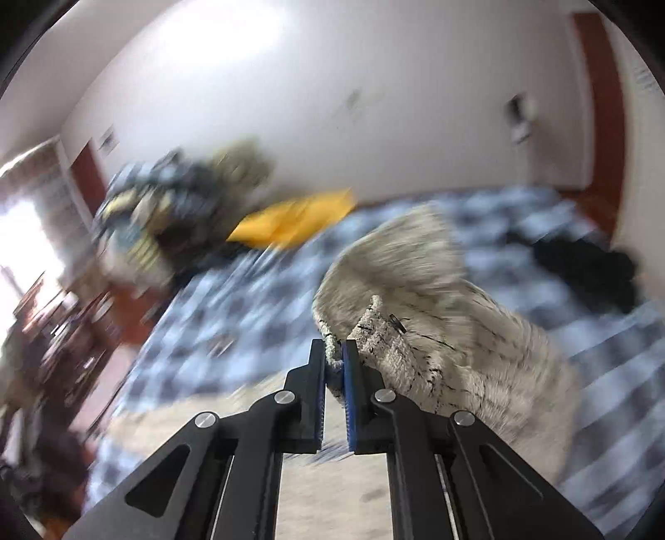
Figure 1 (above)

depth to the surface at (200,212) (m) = 1.496
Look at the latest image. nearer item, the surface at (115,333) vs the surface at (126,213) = surface at (126,213)
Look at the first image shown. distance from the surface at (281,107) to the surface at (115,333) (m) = 2.272
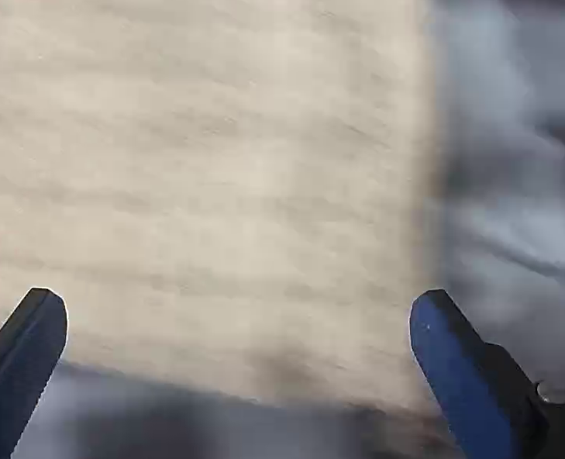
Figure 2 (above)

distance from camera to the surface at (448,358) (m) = 0.095
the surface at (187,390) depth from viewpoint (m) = 0.205
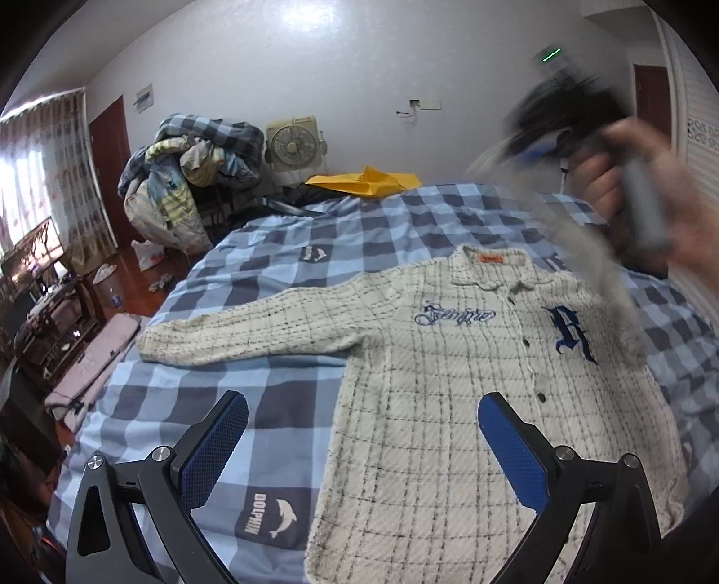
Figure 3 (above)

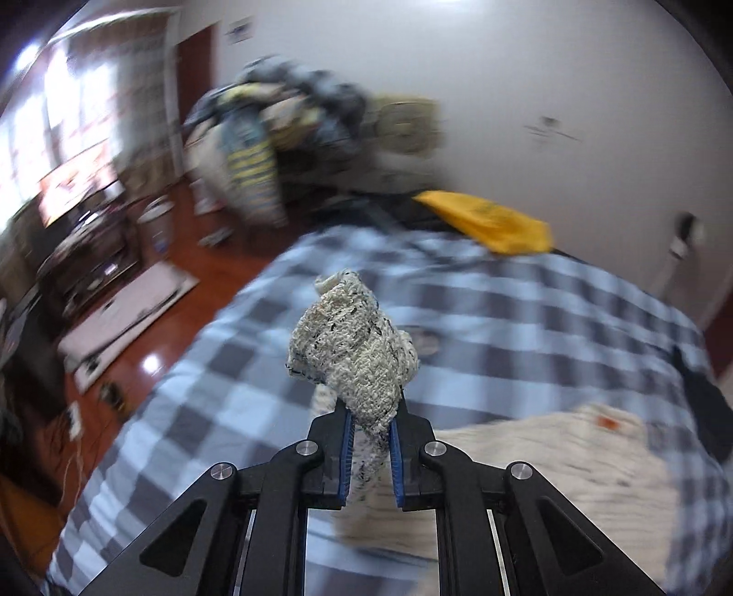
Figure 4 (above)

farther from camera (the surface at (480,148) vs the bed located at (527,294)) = surface at (480,148)
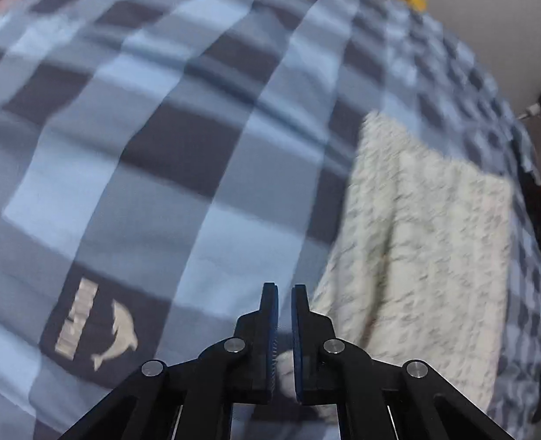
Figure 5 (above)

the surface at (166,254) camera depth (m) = 0.177
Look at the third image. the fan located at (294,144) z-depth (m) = 1.614
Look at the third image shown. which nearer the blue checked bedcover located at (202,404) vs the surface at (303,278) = blue checked bedcover located at (202,404)
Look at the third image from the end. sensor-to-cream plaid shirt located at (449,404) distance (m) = 0.319
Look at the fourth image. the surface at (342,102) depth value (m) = 1.063
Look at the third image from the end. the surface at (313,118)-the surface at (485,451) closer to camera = surface at (485,451)
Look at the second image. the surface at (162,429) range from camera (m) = 0.206
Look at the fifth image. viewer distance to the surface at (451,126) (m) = 0.405
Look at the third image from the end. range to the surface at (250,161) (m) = 1.485
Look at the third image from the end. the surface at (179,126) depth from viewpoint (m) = 0.995
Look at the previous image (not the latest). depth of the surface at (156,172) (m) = 2.040
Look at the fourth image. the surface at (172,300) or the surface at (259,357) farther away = surface at (172,300)
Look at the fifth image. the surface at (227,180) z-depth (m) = 0.209
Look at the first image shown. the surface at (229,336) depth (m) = 0.626
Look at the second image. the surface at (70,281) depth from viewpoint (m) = 0.200
